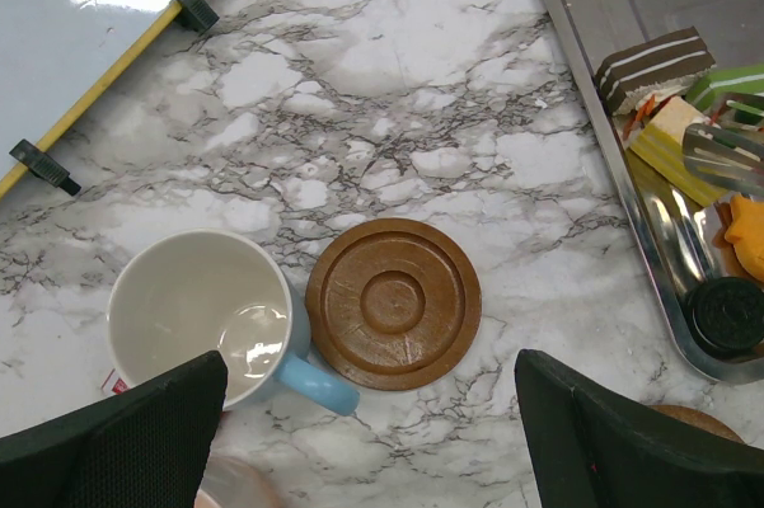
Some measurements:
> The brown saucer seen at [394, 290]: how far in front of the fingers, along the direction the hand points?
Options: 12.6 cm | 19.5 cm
12.6 cm
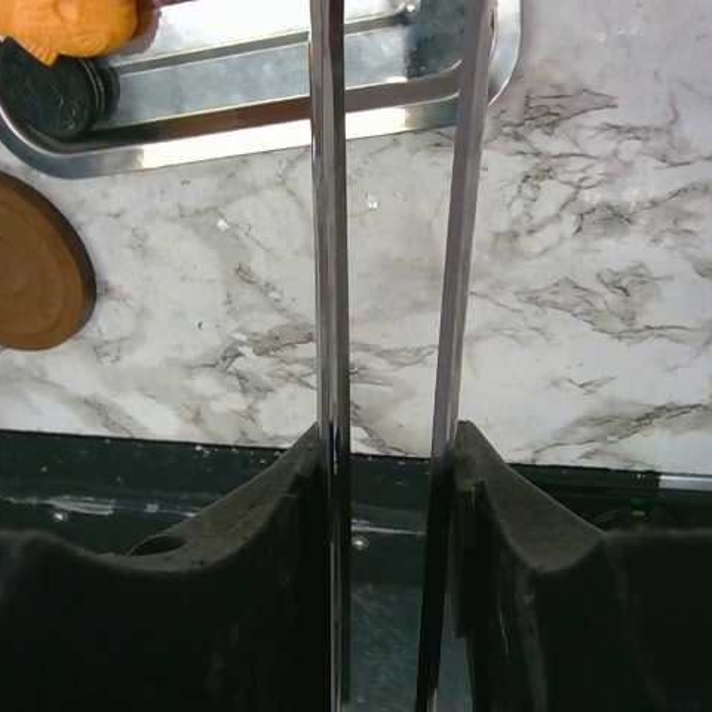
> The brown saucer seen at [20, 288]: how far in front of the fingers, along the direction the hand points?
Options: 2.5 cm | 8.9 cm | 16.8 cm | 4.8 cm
16.8 cm
